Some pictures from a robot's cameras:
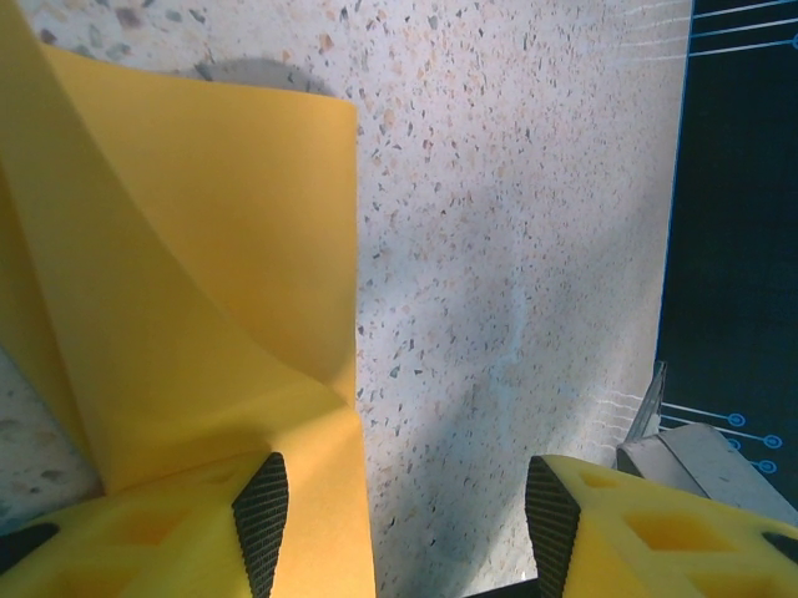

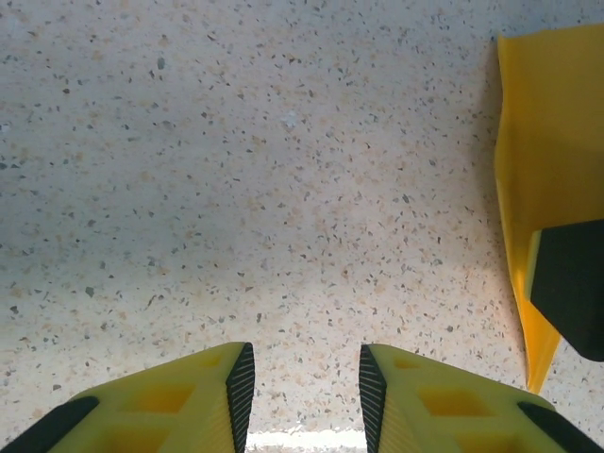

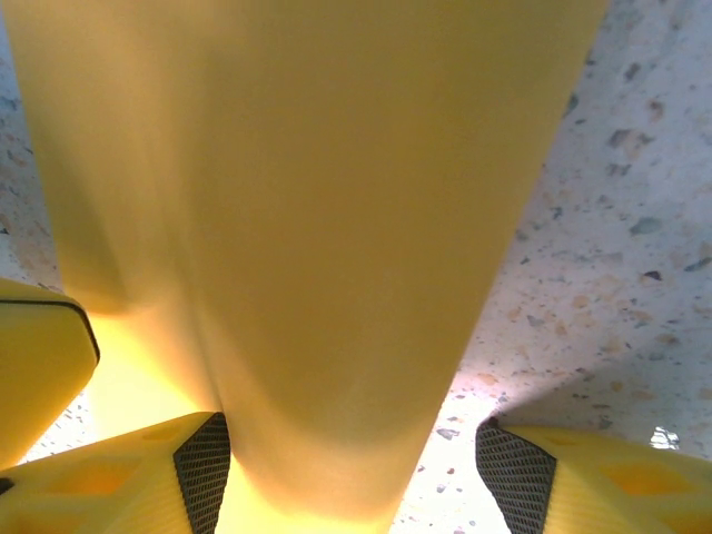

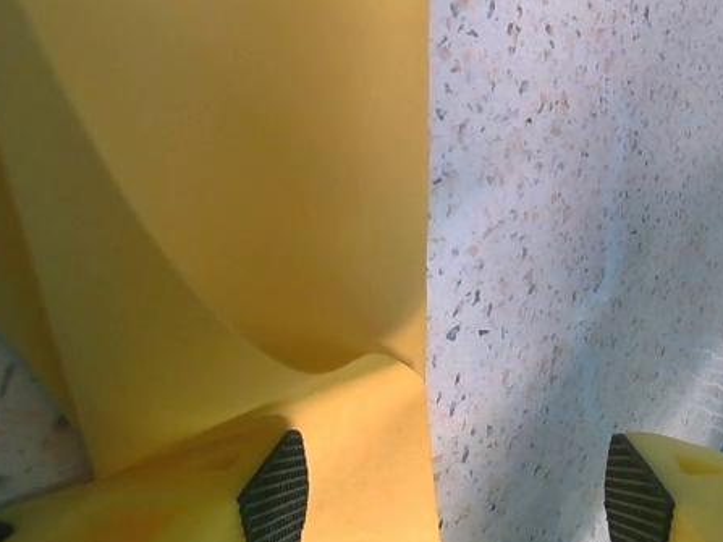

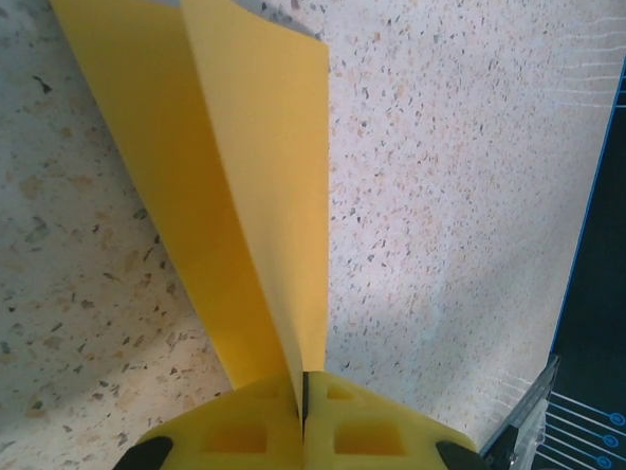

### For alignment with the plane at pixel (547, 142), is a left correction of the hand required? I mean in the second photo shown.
No.

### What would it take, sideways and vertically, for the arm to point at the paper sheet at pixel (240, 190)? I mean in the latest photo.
Left 17 millimeters, up 36 millimeters.

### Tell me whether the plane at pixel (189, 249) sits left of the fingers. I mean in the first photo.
Yes.

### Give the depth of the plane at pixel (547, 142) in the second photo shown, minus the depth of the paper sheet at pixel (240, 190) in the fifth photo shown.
103 millimeters.

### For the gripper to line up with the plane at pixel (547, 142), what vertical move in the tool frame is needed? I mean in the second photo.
Up 20 millimeters.

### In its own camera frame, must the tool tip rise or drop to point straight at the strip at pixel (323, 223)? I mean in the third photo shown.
Up.

